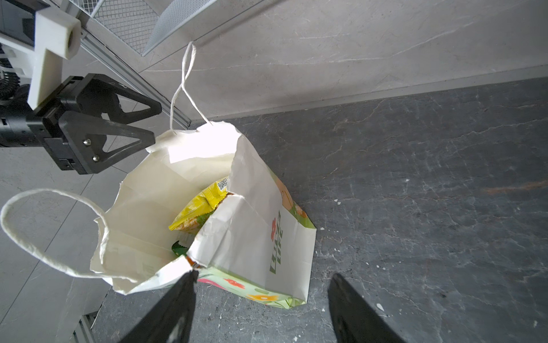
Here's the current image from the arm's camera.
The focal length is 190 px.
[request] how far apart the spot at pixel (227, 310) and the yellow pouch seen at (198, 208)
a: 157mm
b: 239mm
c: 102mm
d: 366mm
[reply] b
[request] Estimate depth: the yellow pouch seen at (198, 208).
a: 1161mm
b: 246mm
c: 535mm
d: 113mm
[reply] b
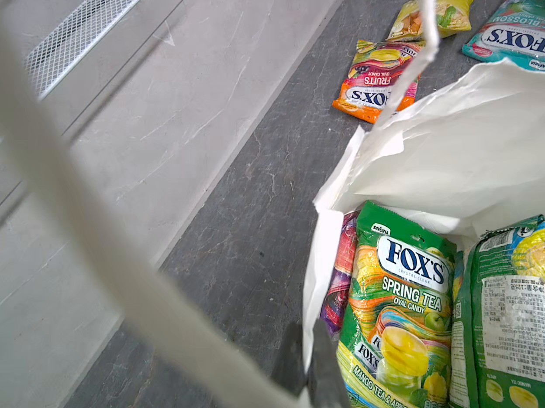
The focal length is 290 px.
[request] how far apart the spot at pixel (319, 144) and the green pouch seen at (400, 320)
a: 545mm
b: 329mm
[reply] b
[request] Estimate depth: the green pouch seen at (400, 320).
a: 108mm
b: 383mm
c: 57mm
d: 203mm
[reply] d
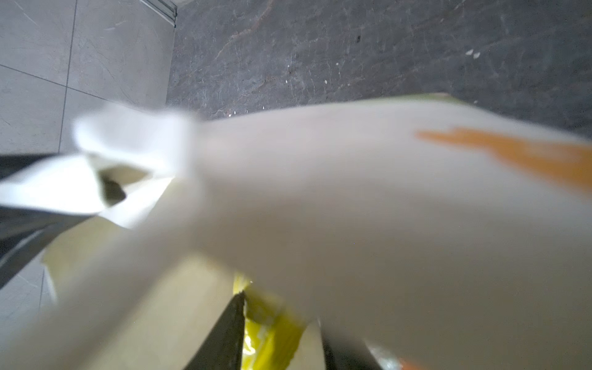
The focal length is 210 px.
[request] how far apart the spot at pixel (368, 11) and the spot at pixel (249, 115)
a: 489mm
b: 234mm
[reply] b
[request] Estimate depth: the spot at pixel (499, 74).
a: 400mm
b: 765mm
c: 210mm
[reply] c
